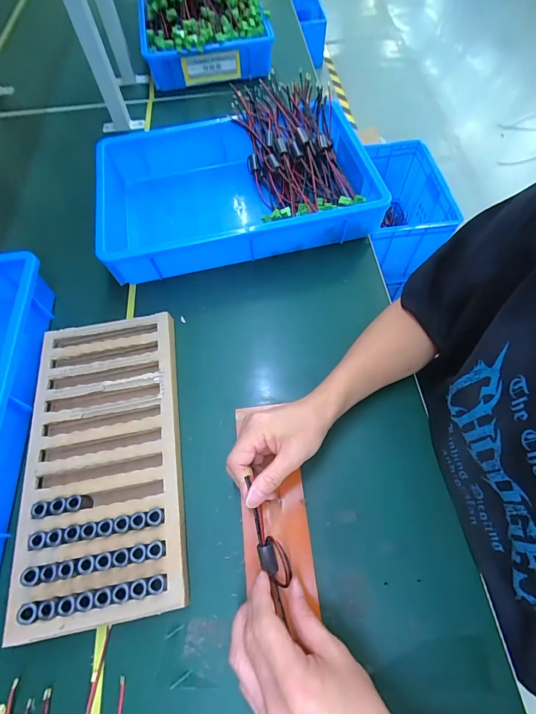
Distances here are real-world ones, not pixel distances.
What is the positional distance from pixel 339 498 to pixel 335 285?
311 millimetres

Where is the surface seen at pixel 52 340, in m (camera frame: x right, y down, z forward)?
(-0.295, -0.022, 0.478)

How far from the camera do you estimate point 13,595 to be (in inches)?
13.32

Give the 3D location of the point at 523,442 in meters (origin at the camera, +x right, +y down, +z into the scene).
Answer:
(0.193, 0.065, 0.253)

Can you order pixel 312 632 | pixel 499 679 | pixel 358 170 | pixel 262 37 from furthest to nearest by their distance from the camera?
pixel 262 37 > pixel 358 170 > pixel 499 679 > pixel 312 632

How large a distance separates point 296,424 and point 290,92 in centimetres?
54.6

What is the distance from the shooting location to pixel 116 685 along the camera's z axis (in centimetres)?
32.0

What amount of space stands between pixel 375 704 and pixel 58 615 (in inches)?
11.50

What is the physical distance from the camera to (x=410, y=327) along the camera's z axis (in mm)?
410

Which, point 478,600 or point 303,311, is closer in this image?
point 478,600

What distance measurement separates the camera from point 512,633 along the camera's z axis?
1.057 ft

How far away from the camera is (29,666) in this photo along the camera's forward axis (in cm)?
32.8

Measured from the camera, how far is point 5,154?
28.08 inches

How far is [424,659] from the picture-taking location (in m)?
0.315

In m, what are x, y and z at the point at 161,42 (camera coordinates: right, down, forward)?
(-0.197, -0.580, 0.660)

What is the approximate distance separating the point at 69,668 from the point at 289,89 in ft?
2.634

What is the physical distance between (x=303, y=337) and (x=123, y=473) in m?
0.289

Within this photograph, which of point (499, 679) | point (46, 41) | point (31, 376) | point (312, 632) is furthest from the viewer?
point (46, 41)

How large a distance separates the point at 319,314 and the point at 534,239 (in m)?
0.285

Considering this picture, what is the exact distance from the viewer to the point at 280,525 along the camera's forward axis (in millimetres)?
373

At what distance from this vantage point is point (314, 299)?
52.7 cm

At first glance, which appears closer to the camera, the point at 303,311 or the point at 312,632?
the point at 312,632
